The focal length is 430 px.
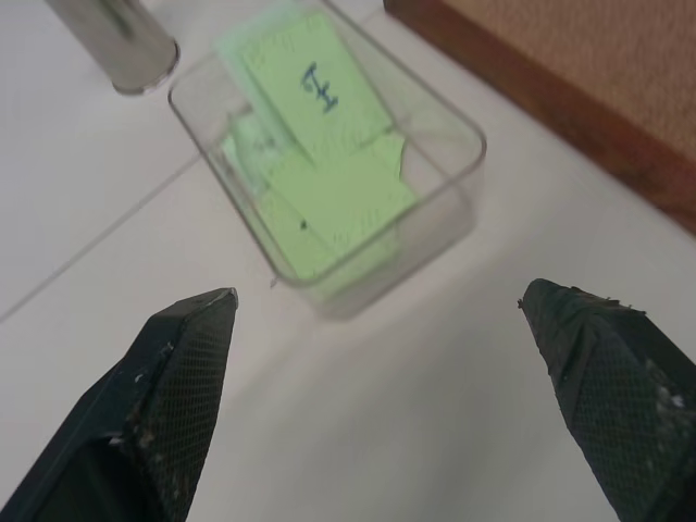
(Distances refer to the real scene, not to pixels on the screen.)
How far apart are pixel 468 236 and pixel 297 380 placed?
111mm

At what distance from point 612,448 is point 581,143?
18.5 cm

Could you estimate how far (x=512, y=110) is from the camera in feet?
0.768

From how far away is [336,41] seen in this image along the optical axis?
245mm

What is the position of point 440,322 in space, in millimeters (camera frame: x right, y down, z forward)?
(44, 28, 203)

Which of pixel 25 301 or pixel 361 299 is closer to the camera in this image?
pixel 361 299

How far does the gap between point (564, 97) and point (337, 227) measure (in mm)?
134

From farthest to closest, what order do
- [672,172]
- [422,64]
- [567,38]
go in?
[422,64] → [567,38] → [672,172]

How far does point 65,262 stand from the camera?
28.1 cm

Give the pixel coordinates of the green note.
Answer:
[314,96]

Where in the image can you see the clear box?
(451,162)

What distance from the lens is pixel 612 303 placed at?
7.8 centimetres

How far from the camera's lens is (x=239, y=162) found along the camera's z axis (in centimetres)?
26.6

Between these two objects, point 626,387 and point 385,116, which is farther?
point 385,116

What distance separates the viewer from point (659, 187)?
0.624 feet

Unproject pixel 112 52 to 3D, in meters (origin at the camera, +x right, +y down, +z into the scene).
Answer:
(-0.173, -0.155, 0.311)

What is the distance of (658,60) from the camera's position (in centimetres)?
20.6

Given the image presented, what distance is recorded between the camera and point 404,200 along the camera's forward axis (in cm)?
22.7

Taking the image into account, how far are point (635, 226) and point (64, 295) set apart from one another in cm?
32.4
